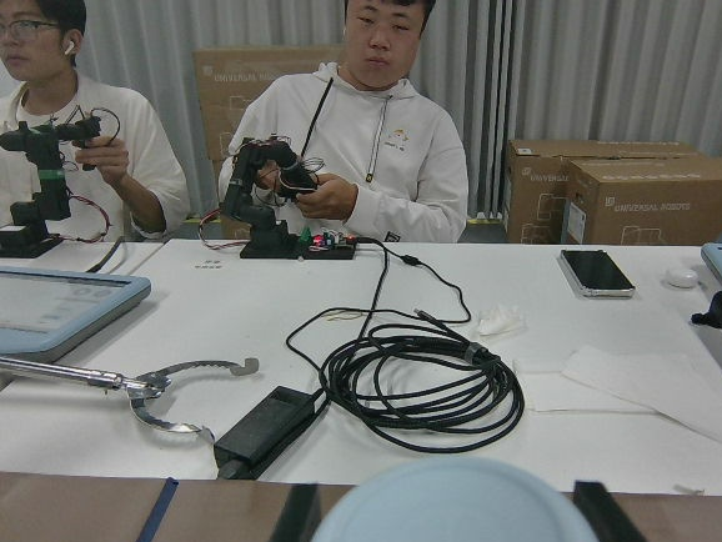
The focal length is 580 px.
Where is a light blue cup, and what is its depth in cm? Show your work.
Pixel: (440, 527)
Edges: (320, 528), (590, 528)
Apparent size = 590 - 320 = 270 px
Physical size ~ 6.3 cm
Depth = focal length * physical size / apparent size = 580 * 6.3 / 270 = 13.5 cm
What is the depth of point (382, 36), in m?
1.19
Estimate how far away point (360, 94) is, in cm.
131.0
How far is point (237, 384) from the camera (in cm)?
66.8
